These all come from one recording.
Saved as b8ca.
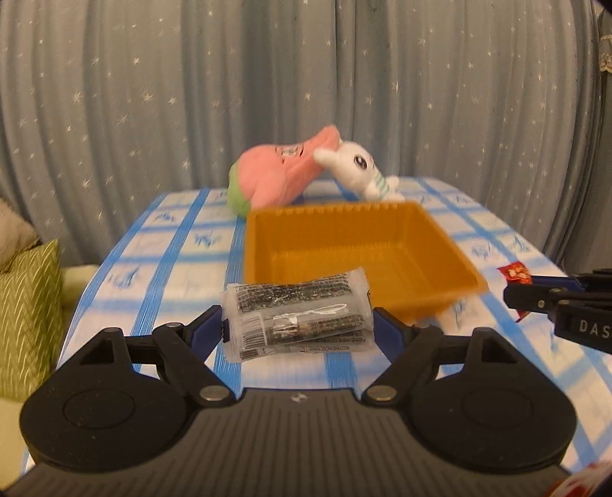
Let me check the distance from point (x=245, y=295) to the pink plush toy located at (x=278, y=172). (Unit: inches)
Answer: 14.9 inches
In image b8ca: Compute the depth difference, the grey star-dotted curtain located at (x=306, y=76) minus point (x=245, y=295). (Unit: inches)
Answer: 17.3 inches
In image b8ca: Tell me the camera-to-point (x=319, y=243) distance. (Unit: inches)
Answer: 17.0 inches
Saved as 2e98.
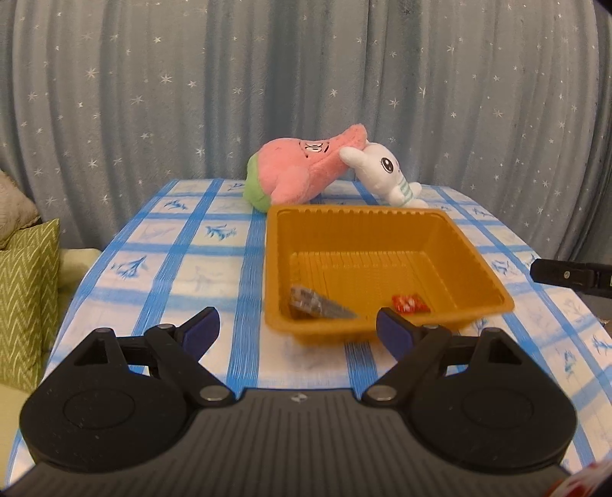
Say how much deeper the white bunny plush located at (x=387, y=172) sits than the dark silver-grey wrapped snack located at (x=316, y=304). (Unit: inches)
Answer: 7.1 inches
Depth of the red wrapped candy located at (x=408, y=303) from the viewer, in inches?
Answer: 12.2 inches
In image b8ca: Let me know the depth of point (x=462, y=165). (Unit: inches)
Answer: 31.4 inches
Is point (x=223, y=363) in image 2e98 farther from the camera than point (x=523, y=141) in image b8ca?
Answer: no
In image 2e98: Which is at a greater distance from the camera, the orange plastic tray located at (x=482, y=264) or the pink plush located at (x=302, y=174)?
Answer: the pink plush
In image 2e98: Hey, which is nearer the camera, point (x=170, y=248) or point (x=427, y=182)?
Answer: point (x=170, y=248)
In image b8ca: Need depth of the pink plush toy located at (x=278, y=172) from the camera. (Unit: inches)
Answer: 19.3 inches
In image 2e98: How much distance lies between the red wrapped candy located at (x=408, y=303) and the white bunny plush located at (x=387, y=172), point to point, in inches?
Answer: 9.4 inches
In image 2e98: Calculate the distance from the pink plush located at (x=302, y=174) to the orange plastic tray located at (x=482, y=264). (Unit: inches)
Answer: 12.0 inches
